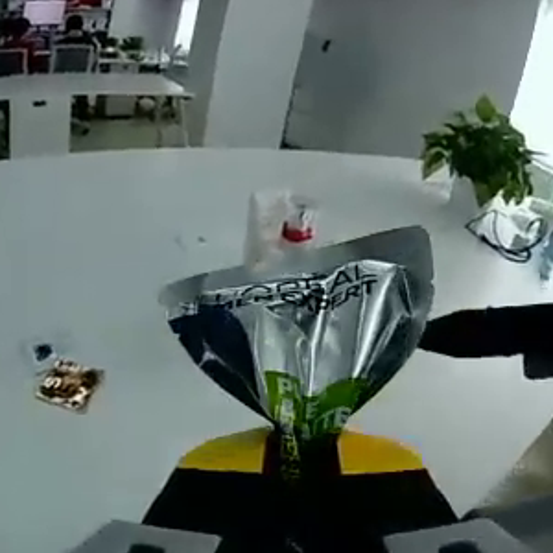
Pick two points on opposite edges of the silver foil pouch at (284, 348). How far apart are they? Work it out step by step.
True span ≈ 7.6 cm
Endpoints: (204, 368), (428, 314)
Span in pixels = √((428 - 204)² + (368 - 314)²) = 230 px
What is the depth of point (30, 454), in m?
0.27
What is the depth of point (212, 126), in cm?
278.1
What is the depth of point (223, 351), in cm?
11.7
